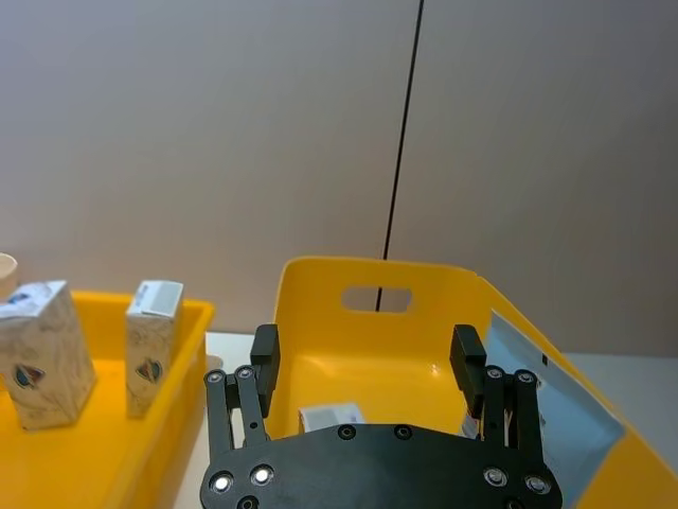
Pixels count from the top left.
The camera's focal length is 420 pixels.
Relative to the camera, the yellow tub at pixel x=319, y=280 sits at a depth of 42.7cm.
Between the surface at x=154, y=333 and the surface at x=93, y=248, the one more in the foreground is the surface at x=154, y=333.
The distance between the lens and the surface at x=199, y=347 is 34.7cm.
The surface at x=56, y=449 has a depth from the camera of 31.0cm.
